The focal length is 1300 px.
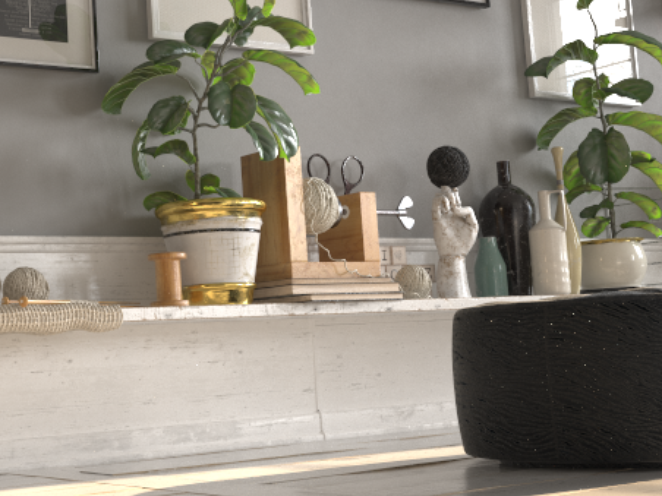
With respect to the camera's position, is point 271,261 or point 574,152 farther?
point 574,152

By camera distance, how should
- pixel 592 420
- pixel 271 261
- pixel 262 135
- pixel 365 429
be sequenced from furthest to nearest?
pixel 365 429, pixel 271 261, pixel 262 135, pixel 592 420

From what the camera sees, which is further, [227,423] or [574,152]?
[574,152]

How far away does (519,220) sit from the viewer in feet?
14.0

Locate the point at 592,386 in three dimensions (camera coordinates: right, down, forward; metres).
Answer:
(0.50, 0.27, 2.59)

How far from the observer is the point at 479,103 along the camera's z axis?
4.47 metres

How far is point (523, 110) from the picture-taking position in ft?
15.1

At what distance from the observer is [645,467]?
104 inches

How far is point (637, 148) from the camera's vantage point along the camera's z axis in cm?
498

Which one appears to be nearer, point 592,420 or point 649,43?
point 592,420

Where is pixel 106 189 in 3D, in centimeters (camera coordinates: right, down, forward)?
(-61, -16, 349)

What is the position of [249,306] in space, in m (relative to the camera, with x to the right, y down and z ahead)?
(-0.21, 0.15, 3.38)

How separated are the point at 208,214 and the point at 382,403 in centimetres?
102

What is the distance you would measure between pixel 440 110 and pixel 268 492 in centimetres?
214

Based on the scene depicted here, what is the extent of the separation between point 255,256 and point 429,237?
0.97 m

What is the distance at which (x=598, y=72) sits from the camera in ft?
15.9

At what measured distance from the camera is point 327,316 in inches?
151

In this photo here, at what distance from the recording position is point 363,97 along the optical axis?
4.13m

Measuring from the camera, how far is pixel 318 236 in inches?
152

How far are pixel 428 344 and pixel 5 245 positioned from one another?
1.51 metres

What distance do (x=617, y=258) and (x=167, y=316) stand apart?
179cm

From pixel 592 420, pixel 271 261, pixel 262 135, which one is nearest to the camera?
pixel 592 420

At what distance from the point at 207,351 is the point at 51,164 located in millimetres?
697
